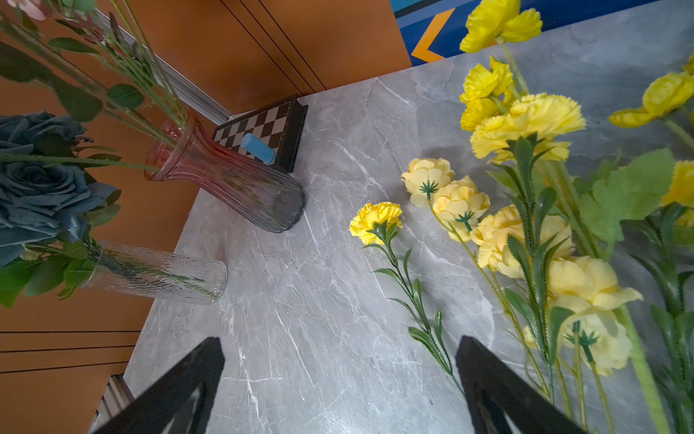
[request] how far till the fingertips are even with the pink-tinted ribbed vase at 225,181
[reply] Still 25.6 centimeters.
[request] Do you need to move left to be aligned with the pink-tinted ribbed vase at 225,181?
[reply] yes
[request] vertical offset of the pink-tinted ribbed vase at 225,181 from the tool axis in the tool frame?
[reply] Move the gripper 2.7 centimeters down.
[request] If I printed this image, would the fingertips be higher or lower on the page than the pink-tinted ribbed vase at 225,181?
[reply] In the image, the fingertips appear lower than the pink-tinted ribbed vase at 225,181.
